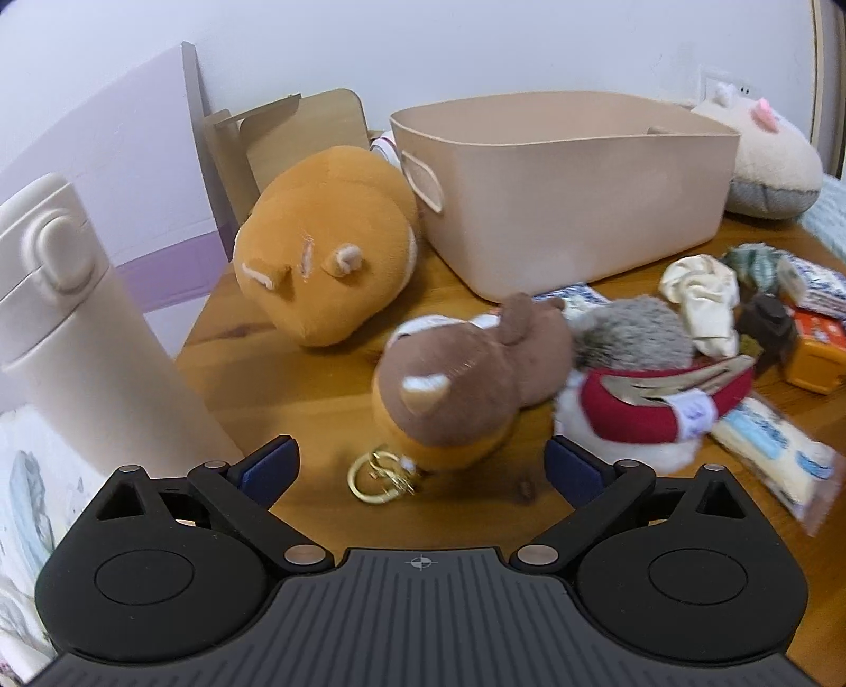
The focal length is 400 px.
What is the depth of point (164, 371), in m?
0.138
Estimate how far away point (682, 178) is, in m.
0.221
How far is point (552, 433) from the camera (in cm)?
19.1
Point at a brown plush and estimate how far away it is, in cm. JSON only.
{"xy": [465, 391], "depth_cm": 14.0}
